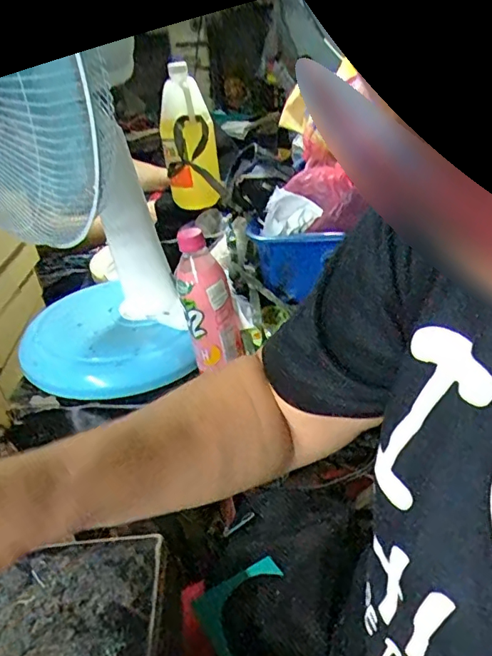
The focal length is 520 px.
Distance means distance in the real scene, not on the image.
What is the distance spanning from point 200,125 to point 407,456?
2.372 feet

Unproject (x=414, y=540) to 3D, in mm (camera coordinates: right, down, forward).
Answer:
(79, 99, 244)

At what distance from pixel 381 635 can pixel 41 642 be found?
0.208 m

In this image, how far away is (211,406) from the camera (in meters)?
0.334

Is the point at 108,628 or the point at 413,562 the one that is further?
the point at 108,628

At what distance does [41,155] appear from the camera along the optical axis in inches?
18.24

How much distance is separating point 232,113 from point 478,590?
5.904 feet

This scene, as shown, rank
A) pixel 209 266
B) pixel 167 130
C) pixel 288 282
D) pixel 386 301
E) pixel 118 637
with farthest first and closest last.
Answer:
pixel 167 130 > pixel 288 282 > pixel 209 266 > pixel 118 637 > pixel 386 301

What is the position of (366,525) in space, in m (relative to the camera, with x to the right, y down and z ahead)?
(0.104, 0.170, 0.452)

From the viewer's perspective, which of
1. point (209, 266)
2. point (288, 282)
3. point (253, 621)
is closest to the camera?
point (253, 621)

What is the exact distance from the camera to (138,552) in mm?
376

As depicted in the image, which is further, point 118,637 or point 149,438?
point 118,637

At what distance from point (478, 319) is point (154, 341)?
536 mm

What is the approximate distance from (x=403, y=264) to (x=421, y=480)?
103 millimetres

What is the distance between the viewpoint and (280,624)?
16.27 inches

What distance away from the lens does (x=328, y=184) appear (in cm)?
68.0

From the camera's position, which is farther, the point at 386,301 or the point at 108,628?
the point at 108,628

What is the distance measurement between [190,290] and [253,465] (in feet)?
0.960

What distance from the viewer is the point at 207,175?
86.4cm

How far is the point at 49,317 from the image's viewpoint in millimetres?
780

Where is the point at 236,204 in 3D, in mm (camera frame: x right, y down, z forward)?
(-15, -188, 796)

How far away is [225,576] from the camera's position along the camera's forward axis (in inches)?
17.46

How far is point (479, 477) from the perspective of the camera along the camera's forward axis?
0.708 feet
